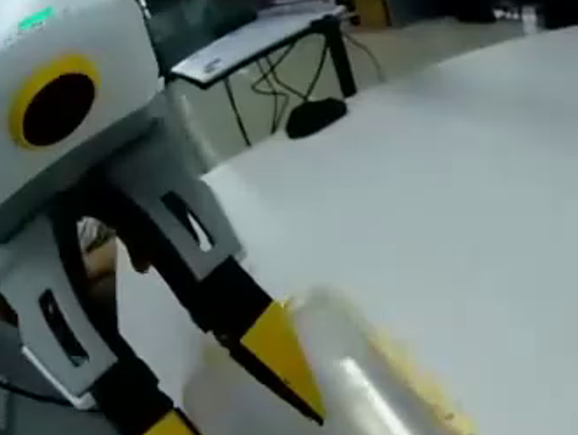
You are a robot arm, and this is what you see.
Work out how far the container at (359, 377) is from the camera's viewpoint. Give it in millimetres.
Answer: About 220 mm.
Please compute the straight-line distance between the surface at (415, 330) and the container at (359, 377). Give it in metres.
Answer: About 0.050 m.
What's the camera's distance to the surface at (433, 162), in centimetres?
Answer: About 37.2 cm.
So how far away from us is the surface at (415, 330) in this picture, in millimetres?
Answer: About 229 mm.
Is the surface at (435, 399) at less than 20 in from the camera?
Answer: Yep.
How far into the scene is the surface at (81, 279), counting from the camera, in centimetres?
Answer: About 11.8 cm.
